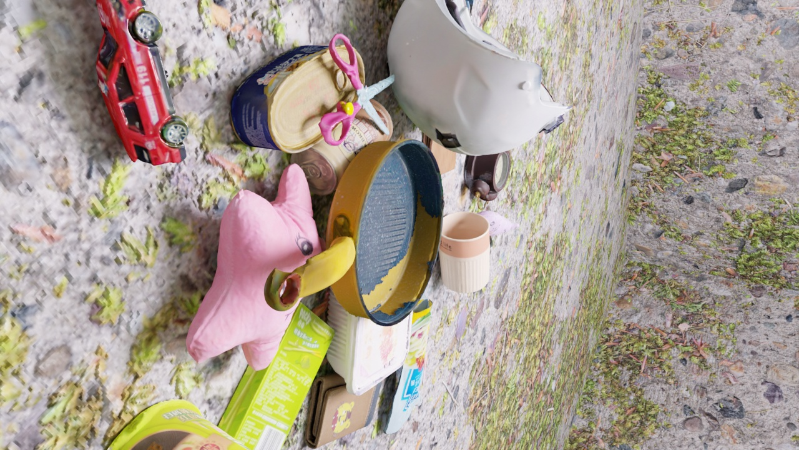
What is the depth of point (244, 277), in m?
0.466
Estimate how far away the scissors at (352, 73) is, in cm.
55.3
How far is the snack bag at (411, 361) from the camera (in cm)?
86.8
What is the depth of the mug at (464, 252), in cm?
93.2
